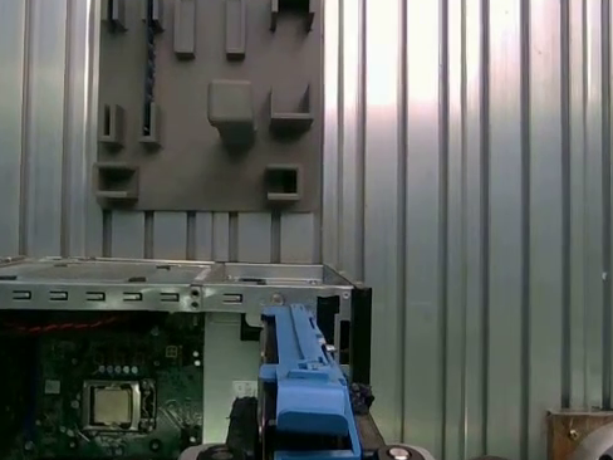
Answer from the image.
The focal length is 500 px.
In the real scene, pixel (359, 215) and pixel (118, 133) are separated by 235 millimetres, point to point.
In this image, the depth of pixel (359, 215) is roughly 477 millimetres.
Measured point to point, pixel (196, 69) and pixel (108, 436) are 344 millimetres apart.
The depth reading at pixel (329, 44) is 471 millimetres.
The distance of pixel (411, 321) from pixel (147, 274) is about 262 millimetres.
